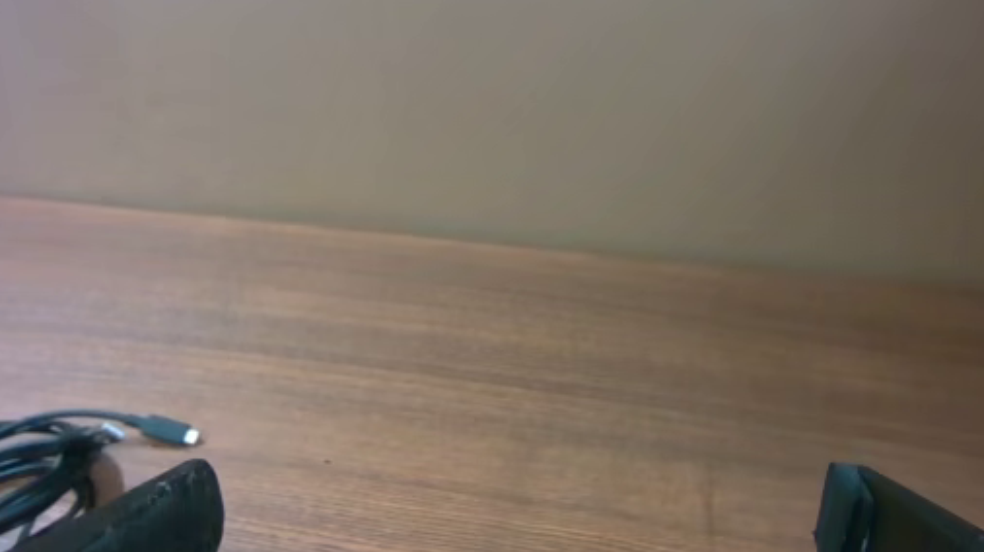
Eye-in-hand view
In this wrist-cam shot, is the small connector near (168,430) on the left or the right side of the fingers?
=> left
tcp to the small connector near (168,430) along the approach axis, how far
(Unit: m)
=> 0.215
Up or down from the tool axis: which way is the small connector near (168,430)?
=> down
